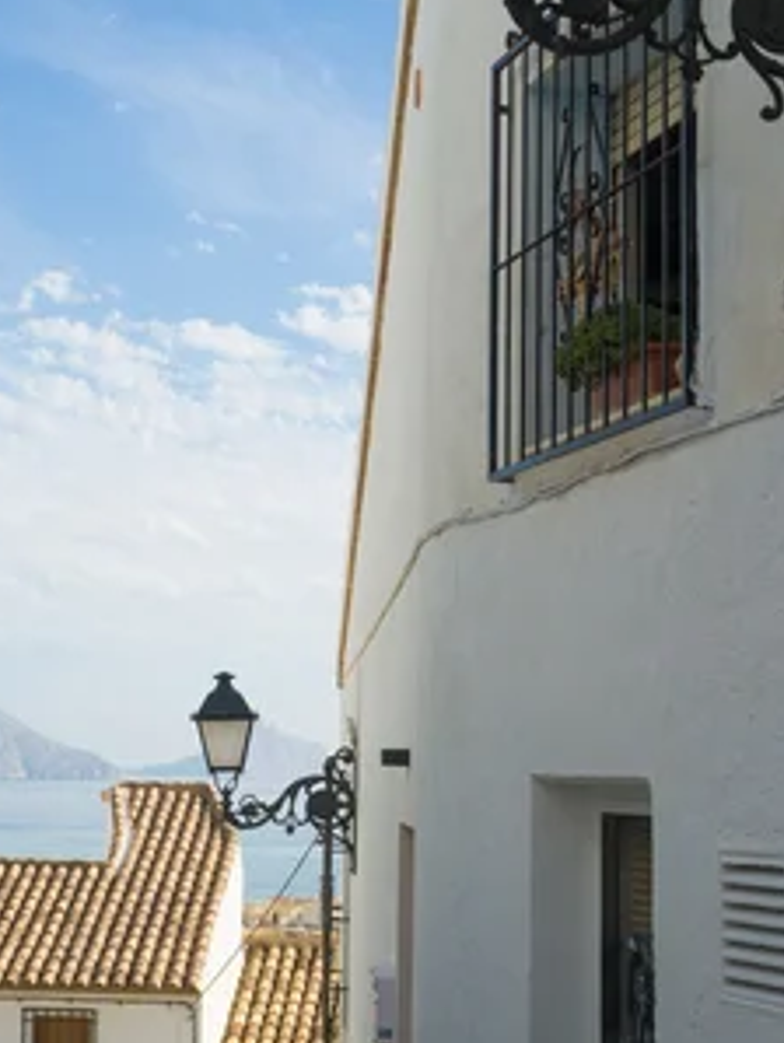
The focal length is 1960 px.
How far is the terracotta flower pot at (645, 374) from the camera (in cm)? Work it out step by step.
Endpoints: (605, 413), (681, 347)
Actual size ≈ 29.4 cm
Size in the image = √((681 - 605)² + (413 - 347)²) = 101 px
Depth = focal length × actual size / size in the image = 1960 × 29.4 / 101 = 570.5 cm
